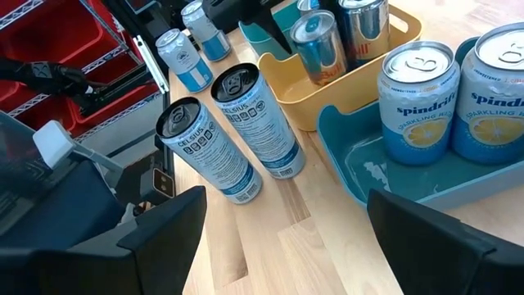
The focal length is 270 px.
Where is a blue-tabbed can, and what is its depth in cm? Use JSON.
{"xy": [177, 52], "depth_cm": 50.2}
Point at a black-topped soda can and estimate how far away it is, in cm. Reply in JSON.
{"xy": [242, 95], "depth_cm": 24.8}
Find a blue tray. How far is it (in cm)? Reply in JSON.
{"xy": [453, 173], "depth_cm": 27.7}
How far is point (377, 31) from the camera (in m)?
0.31
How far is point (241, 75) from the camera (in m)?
0.27
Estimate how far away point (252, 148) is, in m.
0.31
